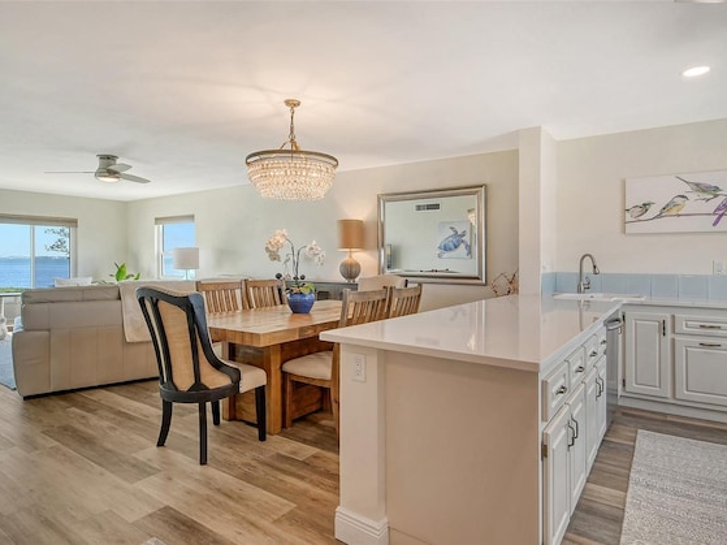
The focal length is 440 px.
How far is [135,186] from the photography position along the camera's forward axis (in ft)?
22.6

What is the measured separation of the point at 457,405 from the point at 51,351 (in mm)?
3693

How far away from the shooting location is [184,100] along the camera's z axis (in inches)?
124

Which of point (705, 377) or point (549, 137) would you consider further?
point (549, 137)

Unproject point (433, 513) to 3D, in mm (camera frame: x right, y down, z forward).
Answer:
(261, 902, 1677)

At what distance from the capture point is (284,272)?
634cm

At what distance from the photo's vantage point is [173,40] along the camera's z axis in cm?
229

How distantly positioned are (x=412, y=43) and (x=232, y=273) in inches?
211

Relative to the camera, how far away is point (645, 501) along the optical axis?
7.29ft

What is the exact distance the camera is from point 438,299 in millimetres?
5042

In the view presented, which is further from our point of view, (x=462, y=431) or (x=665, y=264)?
(x=665, y=264)

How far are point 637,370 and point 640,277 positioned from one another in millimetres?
844

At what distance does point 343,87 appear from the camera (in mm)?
2958

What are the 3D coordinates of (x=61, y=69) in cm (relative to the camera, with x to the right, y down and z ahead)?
(-184, -123, 263)

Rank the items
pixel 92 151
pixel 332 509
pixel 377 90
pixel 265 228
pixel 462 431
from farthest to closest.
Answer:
pixel 265 228
pixel 92 151
pixel 377 90
pixel 332 509
pixel 462 431

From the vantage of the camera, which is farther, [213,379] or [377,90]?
[377,90]

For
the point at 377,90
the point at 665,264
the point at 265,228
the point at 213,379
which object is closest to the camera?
the point at 213,379

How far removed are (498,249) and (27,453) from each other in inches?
166

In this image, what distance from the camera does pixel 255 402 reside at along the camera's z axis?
3073mm

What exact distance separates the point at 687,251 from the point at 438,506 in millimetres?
3355

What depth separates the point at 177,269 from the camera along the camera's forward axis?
759 cm

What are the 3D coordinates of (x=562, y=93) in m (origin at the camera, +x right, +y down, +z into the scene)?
(1.35, -1.22, 3.08)

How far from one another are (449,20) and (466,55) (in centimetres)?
40
